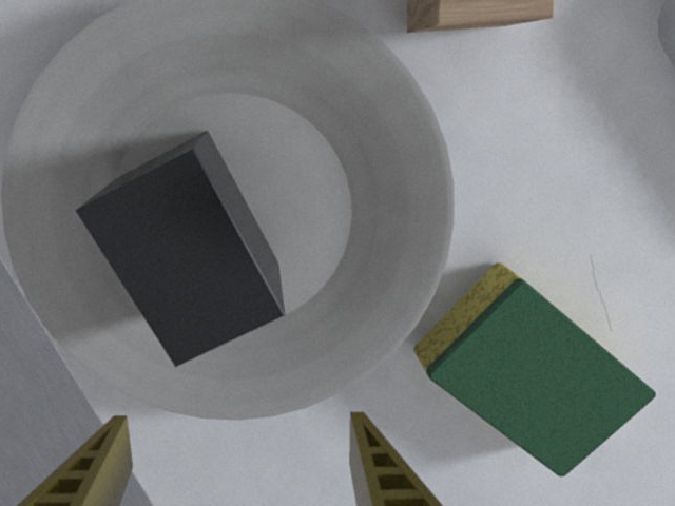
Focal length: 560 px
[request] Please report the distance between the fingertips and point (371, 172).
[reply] 0.162 m
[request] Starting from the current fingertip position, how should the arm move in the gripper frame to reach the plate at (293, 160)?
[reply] right: 0.015 m; up: 0.038 m; forward: 0.153 m
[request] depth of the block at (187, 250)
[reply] 0.203 m
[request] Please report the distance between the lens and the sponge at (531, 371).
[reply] 0.263 m
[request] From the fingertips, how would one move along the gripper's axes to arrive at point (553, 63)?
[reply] right: 0.130 m; up: 0.080 m; forward: 0.161 m
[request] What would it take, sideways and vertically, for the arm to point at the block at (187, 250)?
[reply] left: 0.025 m; up: 0.015 m
